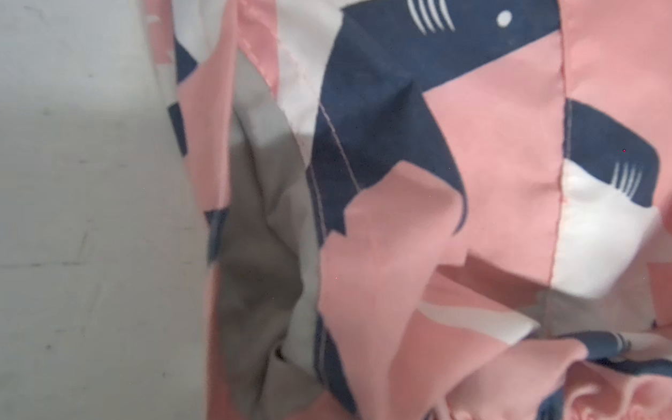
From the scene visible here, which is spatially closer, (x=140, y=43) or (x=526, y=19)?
(x=140, y=43)

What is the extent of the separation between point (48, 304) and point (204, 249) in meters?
0.036

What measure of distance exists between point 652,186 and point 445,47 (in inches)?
3.29

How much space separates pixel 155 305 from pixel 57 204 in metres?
0.032

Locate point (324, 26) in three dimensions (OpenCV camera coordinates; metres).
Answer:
(-0.003, -0.045, 0.093)

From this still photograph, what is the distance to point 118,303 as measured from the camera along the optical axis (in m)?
0.090

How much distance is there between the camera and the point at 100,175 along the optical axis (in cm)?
8.6

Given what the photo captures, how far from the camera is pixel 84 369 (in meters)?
0.090

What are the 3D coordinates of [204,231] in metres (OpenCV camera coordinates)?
(-0.034, 0.005, 0.094)

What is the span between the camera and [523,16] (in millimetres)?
106

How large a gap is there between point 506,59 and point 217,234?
9.5cm

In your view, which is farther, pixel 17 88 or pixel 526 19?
pixel 526 19

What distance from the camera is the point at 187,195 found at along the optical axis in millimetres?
92

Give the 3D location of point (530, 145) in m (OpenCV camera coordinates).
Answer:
(0.059, -0.018, 0.107)

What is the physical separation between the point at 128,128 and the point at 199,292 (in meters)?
0.042

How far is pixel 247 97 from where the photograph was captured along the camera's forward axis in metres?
0.090

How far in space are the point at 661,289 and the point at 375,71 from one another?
0.381 feet

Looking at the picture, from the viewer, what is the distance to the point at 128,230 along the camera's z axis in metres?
0.089

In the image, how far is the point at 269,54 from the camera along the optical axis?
0.090 metres

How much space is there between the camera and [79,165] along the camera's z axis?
0.279ft
